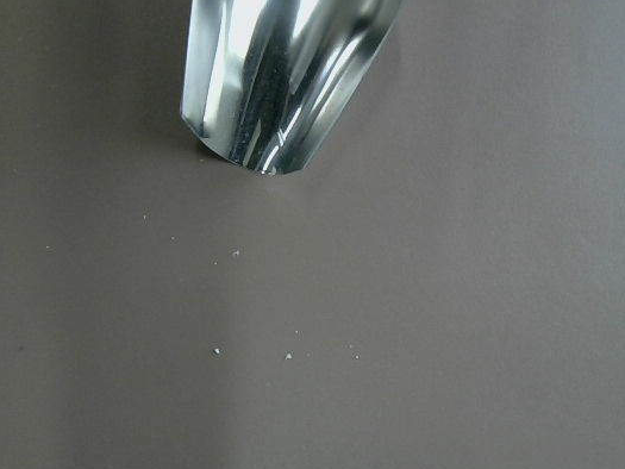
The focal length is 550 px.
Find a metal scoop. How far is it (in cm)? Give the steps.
Pixel: (291, 24)
Edge pixels: (189, 46), (367, 65)
Span in pixels = √((367 - 189)² + (65 - 46)²) = 179 px
True span ≈ 8.8 cm
Distance = focal length × true span / span in pixels = 550 × 8.8 / 179 = 27.0 cm
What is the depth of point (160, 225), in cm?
29.7
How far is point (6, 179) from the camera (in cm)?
29.2
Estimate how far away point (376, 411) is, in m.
0.310
